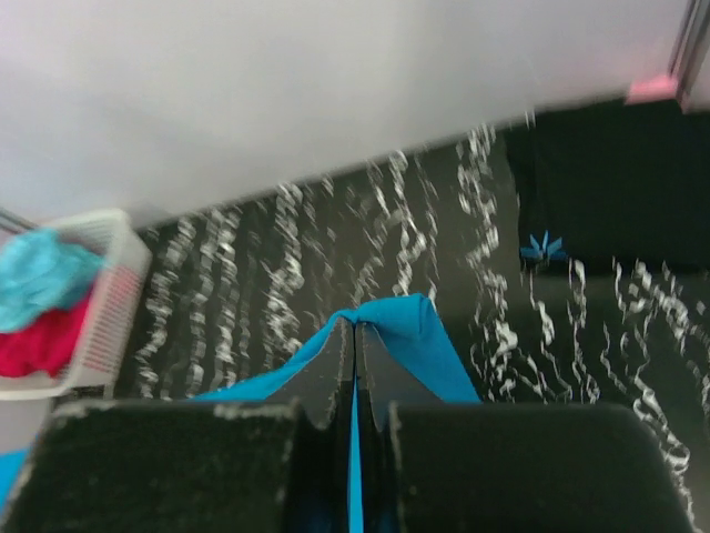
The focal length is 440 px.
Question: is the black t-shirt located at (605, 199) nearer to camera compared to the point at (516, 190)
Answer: Yes

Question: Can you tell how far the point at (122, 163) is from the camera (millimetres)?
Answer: About 745 millimetres

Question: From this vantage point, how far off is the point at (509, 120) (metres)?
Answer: About 0.704 metres

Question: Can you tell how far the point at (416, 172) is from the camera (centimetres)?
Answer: About 72.6 centimetres

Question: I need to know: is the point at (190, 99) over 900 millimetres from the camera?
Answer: No

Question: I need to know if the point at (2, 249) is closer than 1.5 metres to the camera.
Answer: Yes

